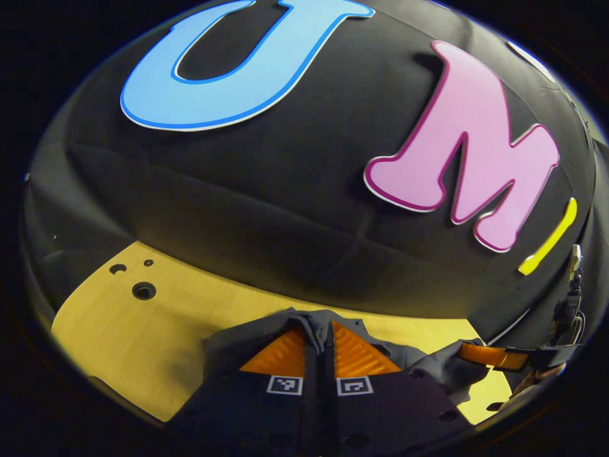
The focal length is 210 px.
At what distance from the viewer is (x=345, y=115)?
6.99 inches

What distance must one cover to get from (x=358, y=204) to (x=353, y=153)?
0.070 metres

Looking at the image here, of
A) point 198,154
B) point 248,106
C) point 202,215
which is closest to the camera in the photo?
point 248,106

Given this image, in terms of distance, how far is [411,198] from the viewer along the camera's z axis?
0.720ft

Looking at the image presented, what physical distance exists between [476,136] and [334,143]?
18.5 centimetres

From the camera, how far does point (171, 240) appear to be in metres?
0.348

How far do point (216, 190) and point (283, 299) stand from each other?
0.995 feet

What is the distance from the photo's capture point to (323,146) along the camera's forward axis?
0.200 metres

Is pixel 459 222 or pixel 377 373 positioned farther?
pixel 459 222

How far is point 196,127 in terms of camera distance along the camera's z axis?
18.9 cm

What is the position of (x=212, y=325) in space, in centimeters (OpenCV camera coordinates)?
(-17.2, 19.7, 30.6)

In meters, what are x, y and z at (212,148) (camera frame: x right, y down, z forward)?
(-0.113, -0.110, 0.211)

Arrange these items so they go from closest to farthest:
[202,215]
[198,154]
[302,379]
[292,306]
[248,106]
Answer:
1. [302,379]
2. [248,106]
3. [198,154]
4. [202,215]
5. [292,306]

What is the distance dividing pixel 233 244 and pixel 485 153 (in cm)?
40.2

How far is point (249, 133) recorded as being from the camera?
7.76 inches

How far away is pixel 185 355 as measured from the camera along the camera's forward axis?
221mm

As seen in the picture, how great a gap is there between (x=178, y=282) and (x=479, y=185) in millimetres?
576

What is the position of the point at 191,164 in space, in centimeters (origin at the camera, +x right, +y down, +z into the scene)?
(-15.1, -9.6, 22.7)

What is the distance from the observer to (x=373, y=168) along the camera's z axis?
20.5 cm

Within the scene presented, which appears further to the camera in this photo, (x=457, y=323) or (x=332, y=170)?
(x=457, y=323)

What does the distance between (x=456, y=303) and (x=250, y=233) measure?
1.663 ft

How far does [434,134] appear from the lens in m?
0.171

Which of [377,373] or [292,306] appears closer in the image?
[377,373]
